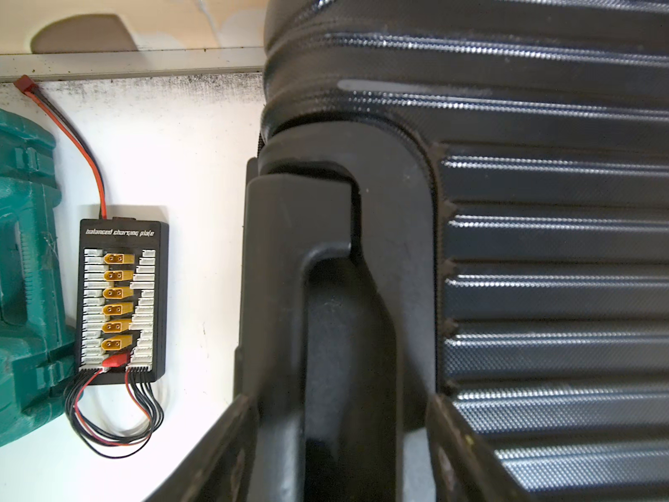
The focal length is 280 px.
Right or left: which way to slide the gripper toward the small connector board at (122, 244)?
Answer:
Left
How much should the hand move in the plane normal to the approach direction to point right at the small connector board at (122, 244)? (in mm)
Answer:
200 millimetres left, 23 millimetres down
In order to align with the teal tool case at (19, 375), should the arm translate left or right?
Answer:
Left
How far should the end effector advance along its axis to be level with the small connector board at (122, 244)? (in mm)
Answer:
166 millimetres
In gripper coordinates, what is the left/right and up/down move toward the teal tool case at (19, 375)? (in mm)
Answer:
242 millimetres left, 85 millimetres down
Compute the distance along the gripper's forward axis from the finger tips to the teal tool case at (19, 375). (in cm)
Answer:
8 centimetres
